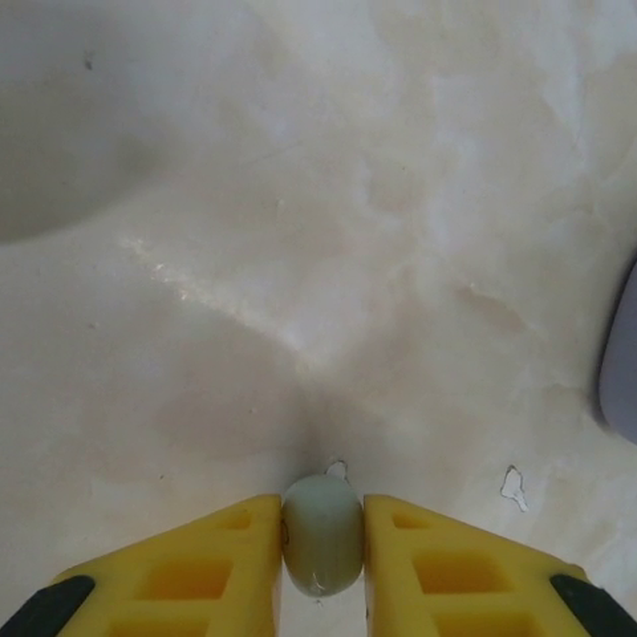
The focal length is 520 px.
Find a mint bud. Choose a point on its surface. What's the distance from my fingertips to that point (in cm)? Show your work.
Where the fingertips would meet: at (322, 521), depth ≈ 9.3 cm
Mint bud: at (321, 542), depth ≈ 8.4 cm
Forward = object depth - fingertip depth = 8.4 - 9.3 = -0.9 cm
Right of the fingertips ≈ 0.0 cm
Down from the fingertips ≈ 0.0 cm
Total distance = √(forward² + right² + down²) = √((-0.9)² + 0.0² + 0.0²) = 0.9 cm
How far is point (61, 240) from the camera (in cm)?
6.9
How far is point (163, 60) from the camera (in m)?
0.069
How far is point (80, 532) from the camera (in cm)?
8.0
